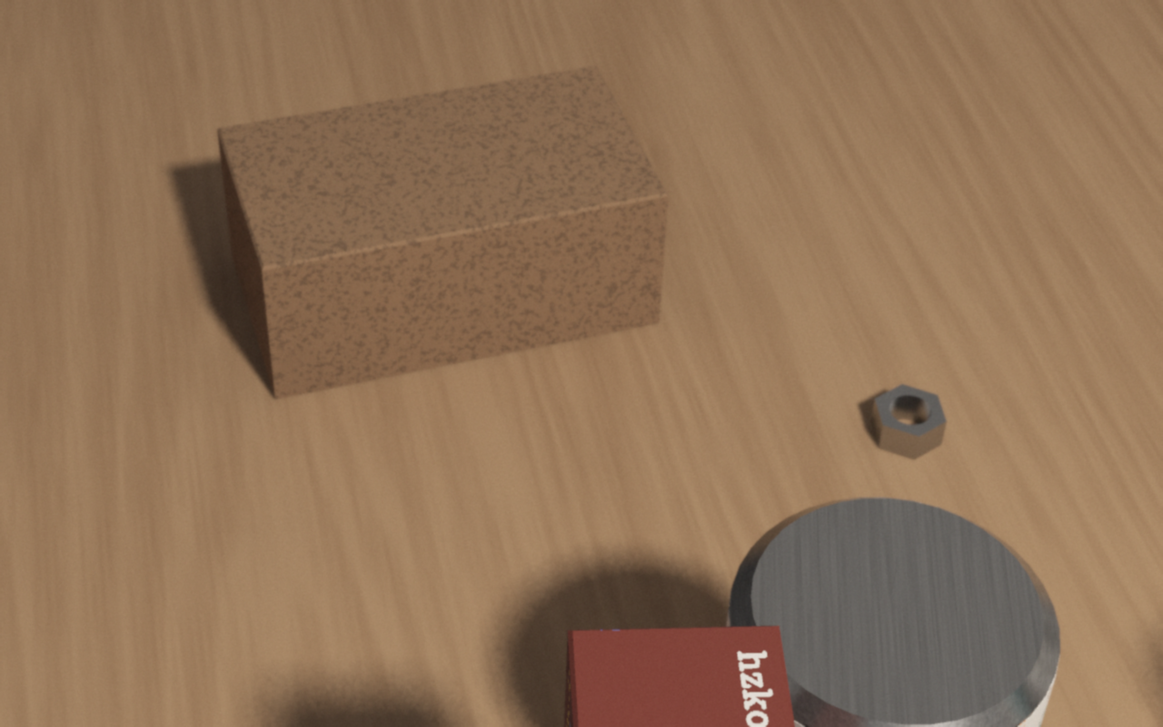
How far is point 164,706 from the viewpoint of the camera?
53.3 cm

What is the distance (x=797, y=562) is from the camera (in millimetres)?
414

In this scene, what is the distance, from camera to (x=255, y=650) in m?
0.547

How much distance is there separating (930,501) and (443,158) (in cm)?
17.7

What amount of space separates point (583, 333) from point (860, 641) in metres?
0.252

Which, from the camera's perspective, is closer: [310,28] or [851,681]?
[851,681]

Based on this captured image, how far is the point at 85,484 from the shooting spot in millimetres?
589

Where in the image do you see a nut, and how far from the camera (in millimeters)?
(911,410), 614 millimeters

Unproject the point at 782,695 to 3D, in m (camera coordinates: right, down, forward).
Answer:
(0.034, 0.056, 0.342)

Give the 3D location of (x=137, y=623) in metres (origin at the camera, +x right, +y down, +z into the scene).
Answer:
(-0.120, 0.070, 0.552)

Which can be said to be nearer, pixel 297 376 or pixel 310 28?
pixel 297 376

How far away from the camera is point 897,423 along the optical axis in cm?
60.1

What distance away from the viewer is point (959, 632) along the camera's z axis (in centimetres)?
40.2

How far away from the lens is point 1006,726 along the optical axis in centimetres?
39.0

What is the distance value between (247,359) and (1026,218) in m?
0.264

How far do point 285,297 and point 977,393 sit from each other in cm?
21.2

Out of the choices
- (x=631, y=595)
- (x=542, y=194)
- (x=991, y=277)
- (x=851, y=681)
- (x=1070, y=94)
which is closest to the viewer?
(x=851, y=681)

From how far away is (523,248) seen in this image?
0.605m
